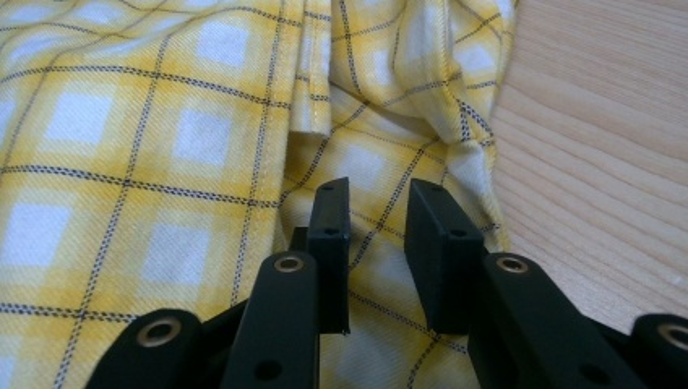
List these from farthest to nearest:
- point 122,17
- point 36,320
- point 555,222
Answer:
point 122,17 → point 555,222 → point 36,320

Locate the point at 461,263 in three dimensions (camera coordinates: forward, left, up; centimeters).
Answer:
(7.4, -2.5, -1.5)

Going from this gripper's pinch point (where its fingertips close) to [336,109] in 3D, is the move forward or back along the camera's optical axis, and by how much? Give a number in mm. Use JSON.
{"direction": "forward", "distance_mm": 41}

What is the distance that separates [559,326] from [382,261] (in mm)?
53

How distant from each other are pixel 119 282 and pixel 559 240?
0.129 metres

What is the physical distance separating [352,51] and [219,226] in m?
0.098

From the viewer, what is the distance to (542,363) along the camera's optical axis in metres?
0.048

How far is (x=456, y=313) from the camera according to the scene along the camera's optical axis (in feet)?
0.255

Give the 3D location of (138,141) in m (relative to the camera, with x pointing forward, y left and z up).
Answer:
(0.117, 0.068, 0.017)

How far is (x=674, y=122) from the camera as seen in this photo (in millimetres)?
139

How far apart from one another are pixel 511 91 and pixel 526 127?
0.066 feet

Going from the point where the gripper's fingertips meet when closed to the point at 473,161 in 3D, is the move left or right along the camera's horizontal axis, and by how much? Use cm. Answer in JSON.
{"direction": "right", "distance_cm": 2.8}

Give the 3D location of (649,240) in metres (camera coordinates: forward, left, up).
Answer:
(0.113, -0.099, -0.015)

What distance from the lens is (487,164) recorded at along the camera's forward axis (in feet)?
0.326

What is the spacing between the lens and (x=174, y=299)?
0.089 meters

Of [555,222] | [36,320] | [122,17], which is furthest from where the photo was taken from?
[122,17]

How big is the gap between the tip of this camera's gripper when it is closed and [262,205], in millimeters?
34

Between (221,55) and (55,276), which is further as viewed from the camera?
(221,55)

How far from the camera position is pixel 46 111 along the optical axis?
129 millimetres

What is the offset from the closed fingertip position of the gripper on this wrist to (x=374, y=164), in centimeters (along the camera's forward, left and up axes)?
(1.6, -0.2, 1.7)

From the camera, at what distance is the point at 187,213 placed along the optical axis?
98mm

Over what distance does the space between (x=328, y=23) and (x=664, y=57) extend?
15.1cm

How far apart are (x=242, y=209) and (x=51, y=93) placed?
3.85 inches

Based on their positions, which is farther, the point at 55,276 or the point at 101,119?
the point at 101,119

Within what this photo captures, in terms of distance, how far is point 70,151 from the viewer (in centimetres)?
12.1

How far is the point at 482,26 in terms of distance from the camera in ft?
0.511
